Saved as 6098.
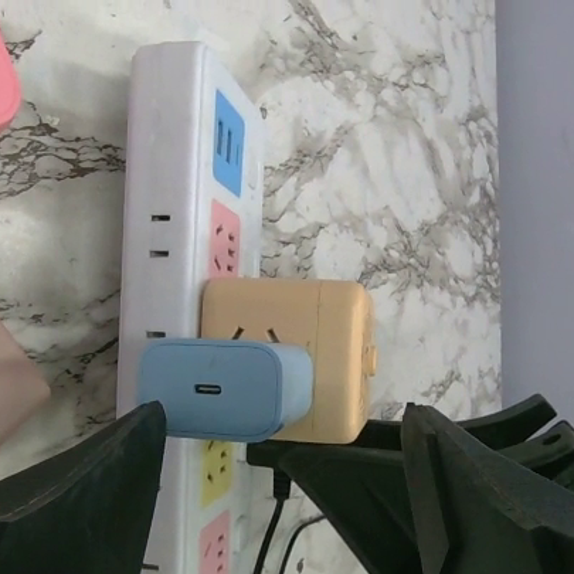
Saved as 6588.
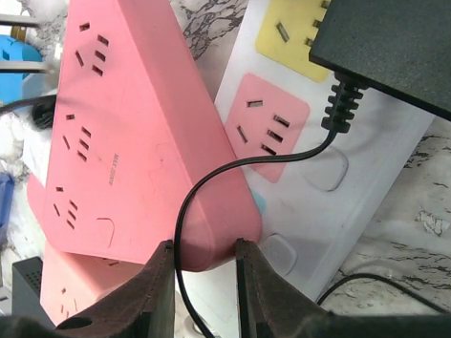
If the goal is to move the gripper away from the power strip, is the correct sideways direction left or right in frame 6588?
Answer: left
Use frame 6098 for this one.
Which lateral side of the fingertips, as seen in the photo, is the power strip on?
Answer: left
